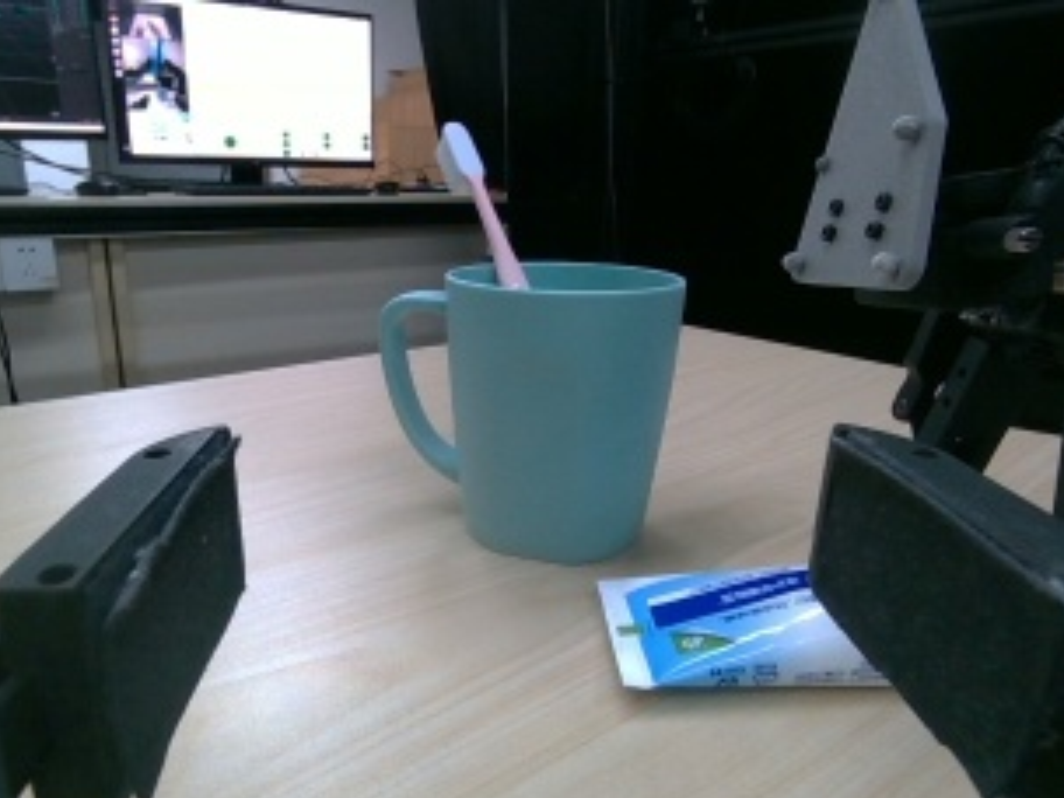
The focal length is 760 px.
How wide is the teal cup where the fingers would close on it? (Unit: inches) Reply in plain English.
The true width of the teal cup is 4.3in.
